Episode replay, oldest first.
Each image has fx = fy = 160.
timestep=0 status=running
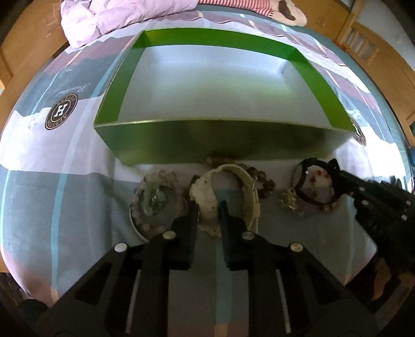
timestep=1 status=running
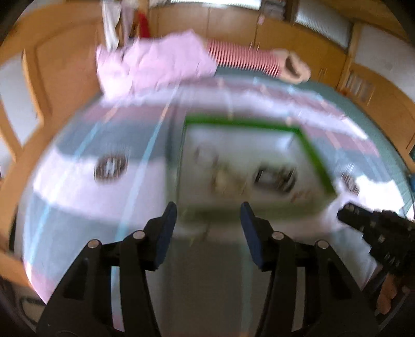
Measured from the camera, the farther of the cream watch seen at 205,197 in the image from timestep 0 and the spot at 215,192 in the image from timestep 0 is the spot at 215,192 in the image from timestep 0.
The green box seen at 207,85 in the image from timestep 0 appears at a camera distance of twenty-two centimetres.
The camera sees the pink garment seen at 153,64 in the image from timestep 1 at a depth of fifty-two centimetres.
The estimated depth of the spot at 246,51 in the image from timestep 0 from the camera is twenty-three centimetres.
